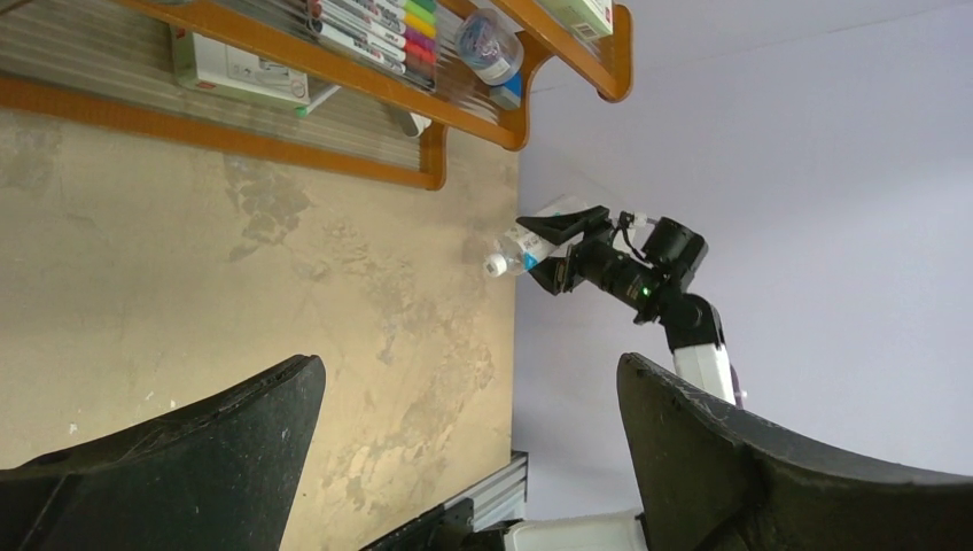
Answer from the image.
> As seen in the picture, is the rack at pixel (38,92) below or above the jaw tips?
above
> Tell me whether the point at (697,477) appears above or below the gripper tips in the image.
below
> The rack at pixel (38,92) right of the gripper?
no
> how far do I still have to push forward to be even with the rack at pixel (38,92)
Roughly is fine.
approx. 25 cm
